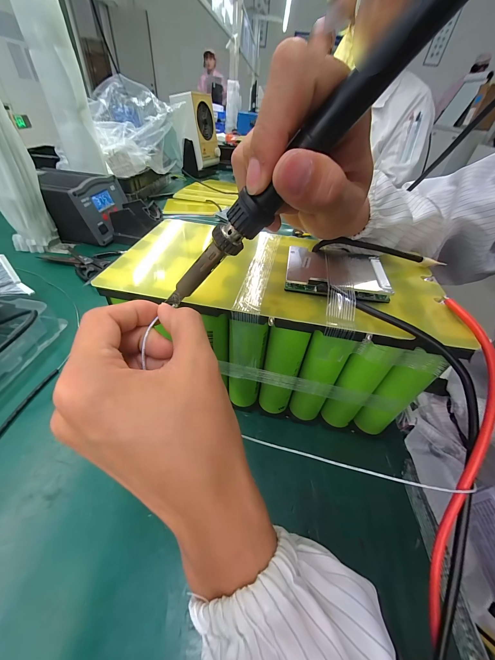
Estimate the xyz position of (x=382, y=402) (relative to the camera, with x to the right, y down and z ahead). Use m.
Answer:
(0.119, 0.064, 0.215)

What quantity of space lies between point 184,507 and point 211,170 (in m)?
1.220

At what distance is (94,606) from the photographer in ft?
0.542

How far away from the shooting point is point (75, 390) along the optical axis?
0.098 m

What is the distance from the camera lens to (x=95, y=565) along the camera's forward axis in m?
0.180

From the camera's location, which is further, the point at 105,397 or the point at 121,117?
the point at 121,117

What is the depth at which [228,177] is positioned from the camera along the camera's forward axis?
41.60 inches

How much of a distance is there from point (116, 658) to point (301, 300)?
25.8 cm

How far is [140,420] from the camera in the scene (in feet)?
0.332

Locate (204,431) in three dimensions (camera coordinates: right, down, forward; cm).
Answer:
(-1.9, 4.4, 10.8)

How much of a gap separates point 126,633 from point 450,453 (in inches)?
18.34

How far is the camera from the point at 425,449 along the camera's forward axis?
0.411 metres

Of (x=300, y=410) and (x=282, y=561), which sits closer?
(x=282, y=561)

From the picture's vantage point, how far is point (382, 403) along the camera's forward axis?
21.6 cm

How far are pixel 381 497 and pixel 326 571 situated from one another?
161 mm

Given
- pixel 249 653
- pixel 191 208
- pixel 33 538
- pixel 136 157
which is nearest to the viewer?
pixel 249 653

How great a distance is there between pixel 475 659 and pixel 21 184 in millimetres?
729

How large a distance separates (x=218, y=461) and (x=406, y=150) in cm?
107.8

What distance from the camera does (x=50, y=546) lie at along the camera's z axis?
0.609 feet

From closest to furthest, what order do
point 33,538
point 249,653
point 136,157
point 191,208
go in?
point 249,653, point 33,538, point 136,157, point 191,208

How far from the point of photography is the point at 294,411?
0.865 feet

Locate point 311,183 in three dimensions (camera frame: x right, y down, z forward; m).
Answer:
(0.028, -0.064, 0.107)

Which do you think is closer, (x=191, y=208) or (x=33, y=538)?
(x=33, y=538)
